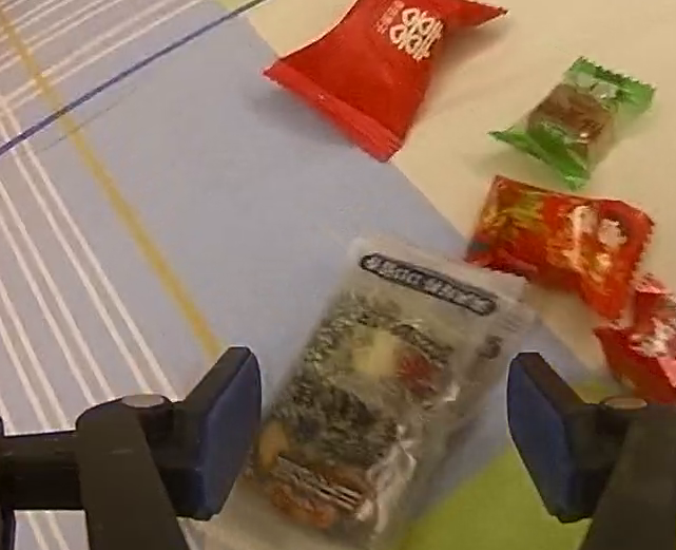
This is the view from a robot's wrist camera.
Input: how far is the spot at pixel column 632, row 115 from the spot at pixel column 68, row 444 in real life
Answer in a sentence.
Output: From the spot at pixel column 68, row 444 to the spot at pixel column 632, row 115 it is 7.4 inches.
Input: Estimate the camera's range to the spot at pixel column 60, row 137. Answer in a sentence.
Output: The spot at pixel column 60, row 137 lies at roughly 9.7 inches from the camera.
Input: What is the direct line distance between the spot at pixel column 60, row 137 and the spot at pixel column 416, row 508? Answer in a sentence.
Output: The straight-line distance between the spot at pixel column 60, row 137 and the spot at pixel column 416, row 508 is 6.4 inches.
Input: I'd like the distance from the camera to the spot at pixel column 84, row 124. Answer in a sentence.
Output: The spot at pixel column 84, row 124 is at a depth of 9.7 inches.
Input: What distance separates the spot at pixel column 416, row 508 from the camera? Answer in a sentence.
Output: From the viewpoint of this photo, the spot at pixel column 416, row 508 is 6.8 inches away.
